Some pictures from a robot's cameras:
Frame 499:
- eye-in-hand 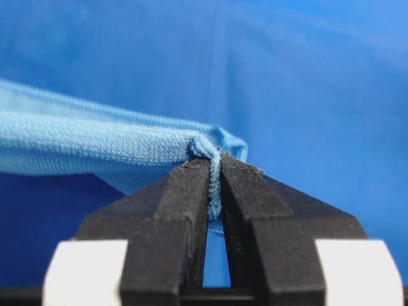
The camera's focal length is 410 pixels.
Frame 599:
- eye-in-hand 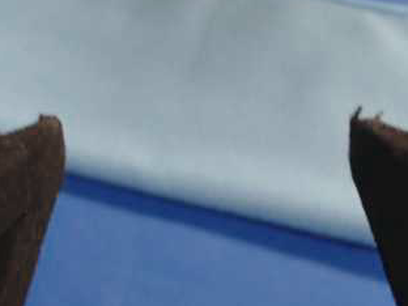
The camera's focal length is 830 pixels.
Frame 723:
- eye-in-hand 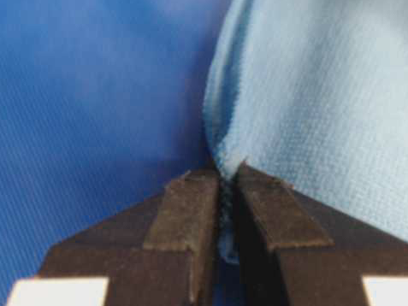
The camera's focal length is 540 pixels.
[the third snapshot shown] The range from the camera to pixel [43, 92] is seventeen centimetres.
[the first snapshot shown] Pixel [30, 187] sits twenty-three centimetres from the camera.
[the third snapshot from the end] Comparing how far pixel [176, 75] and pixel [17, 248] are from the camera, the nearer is pixel [17, 248].
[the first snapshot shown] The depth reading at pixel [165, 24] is thirty centimetres.
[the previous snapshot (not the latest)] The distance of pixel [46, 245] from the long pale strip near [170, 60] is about eleven centimetres.
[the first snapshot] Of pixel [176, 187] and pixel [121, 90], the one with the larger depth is pixel [121, 90].
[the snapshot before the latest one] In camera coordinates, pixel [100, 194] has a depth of thirty-six centimetres.
